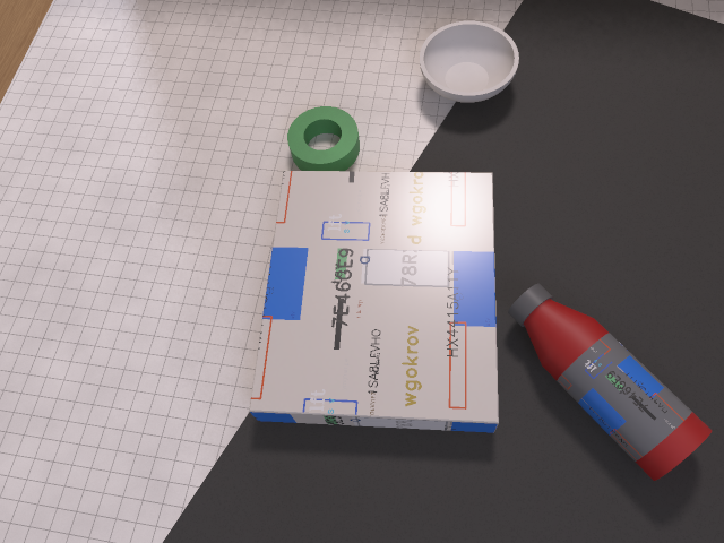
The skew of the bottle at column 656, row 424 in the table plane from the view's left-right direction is 52 deg.
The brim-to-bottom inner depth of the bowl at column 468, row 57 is 0.026 m.
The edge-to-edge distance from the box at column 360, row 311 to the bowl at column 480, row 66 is 0.075 m.
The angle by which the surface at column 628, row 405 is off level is 26 deg.
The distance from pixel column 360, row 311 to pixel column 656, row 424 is 0.200 m.
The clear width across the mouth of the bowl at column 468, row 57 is 0.076 m.
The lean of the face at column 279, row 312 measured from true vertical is 90 deg.
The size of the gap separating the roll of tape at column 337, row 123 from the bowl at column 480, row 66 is 0.069 m.
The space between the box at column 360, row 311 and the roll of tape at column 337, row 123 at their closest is 0.014 m.
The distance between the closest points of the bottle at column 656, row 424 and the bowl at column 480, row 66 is 0.173 m.
